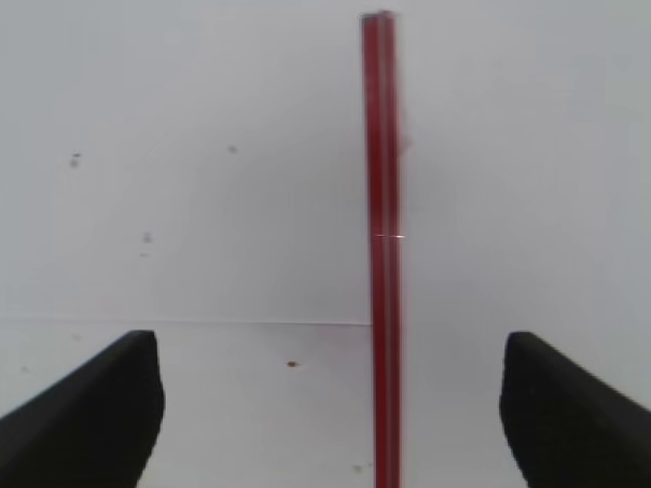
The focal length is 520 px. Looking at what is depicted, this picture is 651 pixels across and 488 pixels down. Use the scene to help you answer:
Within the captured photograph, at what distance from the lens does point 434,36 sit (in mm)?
165

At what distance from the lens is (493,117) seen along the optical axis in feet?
0.569

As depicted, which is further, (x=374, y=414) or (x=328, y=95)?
(x=374, y=414)

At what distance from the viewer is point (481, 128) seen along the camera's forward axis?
0.573 ft

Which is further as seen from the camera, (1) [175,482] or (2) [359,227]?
(1) [175,482]

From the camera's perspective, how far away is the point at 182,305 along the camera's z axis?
19.9cm

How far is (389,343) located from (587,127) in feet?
0.339

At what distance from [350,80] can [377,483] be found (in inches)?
6.47

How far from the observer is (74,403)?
0.087m

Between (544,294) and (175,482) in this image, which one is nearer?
(544,294)

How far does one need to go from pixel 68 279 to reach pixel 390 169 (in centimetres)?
12.4

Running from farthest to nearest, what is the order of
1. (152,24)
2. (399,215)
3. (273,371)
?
(273,371) > (399,215) > (152,24)

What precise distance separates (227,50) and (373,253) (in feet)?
0.278

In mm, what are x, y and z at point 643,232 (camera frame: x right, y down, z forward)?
(113, -4, 186)

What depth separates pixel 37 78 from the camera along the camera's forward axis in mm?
171

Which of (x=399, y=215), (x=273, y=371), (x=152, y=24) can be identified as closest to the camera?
(x=152, y=24)

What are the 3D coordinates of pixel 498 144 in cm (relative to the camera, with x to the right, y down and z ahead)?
(5.8, -3.4, 17.6)

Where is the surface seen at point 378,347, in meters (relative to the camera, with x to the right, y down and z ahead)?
(0.021, 0.040, 0.204)

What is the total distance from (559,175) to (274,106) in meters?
0.100

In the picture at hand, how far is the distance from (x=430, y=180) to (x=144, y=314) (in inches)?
4.58

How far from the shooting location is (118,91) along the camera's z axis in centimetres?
17.2

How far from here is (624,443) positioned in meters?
0.075

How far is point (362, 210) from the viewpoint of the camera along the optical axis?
18.5 cm
